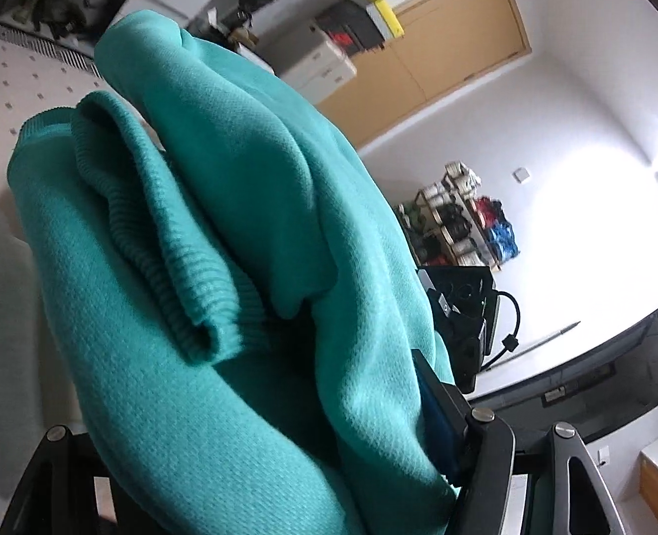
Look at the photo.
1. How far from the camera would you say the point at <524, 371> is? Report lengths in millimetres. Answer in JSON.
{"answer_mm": 1423}
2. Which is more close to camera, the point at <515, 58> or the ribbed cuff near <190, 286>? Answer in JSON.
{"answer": "ribbed cuff near <190, 286>"}
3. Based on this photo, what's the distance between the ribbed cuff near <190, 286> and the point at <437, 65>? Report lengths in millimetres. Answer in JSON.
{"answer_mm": 2326}
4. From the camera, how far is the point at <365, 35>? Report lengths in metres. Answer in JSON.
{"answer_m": 1.179}
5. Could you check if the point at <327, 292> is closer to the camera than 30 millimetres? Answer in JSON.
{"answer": false}
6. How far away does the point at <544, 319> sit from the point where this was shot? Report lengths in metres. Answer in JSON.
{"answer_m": 1.382}
